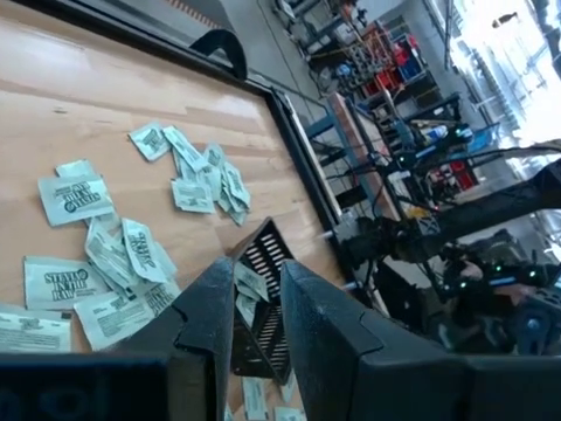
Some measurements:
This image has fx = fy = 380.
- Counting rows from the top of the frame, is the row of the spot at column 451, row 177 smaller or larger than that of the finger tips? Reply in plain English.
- The row number is smaller for the spot at column 451, row 177.
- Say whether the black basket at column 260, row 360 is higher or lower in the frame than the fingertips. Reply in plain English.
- The black basket at column 260, row 360 is lower in the frame.
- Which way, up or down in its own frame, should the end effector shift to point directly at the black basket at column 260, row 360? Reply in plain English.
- In the gripper's frame, pointing straight at the black basket at column 260, row 360 requires the gripper to move down.
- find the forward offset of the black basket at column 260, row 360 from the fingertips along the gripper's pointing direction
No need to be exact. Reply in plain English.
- The axial distance from the jaws to the black basket at column 260, row 360 is 17 cm.
